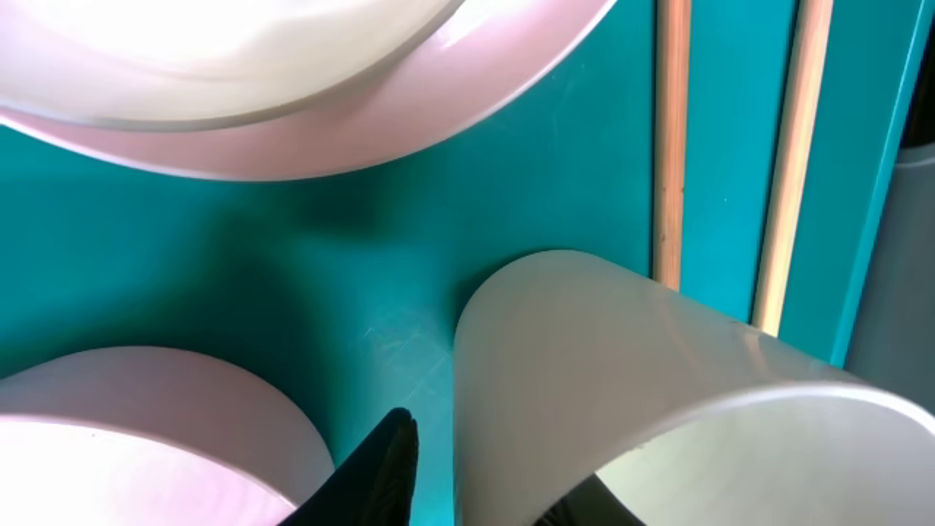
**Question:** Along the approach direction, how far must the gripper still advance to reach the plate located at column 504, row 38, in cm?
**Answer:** It's 4cm.

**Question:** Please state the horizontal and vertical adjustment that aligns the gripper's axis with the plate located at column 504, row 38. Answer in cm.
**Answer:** The gripper should go 1cm to the right and 7cm up.

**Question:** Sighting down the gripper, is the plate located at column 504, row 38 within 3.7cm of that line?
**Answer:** No.

